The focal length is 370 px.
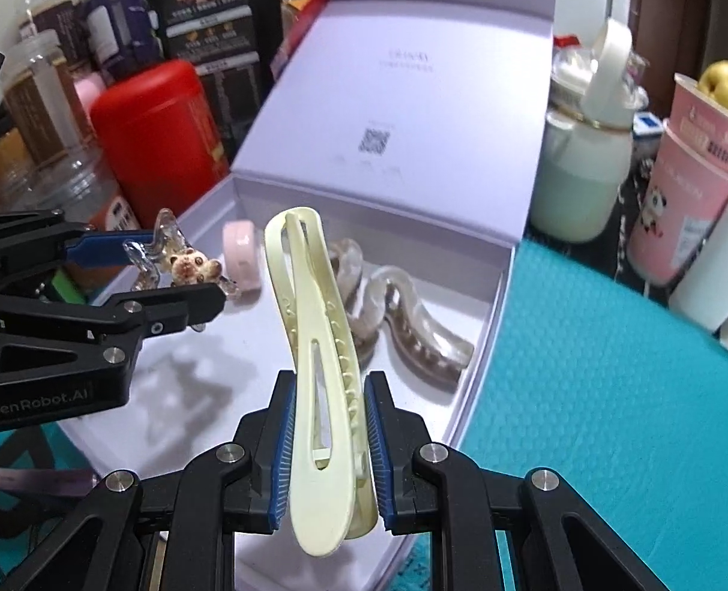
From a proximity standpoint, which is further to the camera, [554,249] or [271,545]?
[554,249]

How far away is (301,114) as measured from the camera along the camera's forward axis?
265mm

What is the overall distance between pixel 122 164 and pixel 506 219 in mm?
290

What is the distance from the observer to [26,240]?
11.1 cm

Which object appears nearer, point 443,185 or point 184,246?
point 184,246

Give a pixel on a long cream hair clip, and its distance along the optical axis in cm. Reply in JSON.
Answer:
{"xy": [315, 305], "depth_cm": 12.0}

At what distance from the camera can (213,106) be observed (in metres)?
0.309

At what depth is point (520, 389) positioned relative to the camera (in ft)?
0.689

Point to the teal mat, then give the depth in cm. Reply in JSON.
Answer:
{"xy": [610, 384], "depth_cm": 20.3}

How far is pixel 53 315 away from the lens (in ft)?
0.290

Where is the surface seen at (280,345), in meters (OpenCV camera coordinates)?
(-0.054, 0.033, 0.237)

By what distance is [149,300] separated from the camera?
0.125 m

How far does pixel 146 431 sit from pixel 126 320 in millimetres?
132

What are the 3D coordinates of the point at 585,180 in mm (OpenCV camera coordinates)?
(175, -87, 242)

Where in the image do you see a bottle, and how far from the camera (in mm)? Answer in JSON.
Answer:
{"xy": [580, 173], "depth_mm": 238}

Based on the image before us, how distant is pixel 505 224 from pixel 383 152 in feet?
0.314

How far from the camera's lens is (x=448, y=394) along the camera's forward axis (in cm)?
21.0

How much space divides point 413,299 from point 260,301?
0.114 metres

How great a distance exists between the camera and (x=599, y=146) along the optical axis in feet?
0.720

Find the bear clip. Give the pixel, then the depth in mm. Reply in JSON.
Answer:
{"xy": [192, 263], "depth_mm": 150}

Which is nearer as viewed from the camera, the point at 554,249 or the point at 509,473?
the point at 509,473
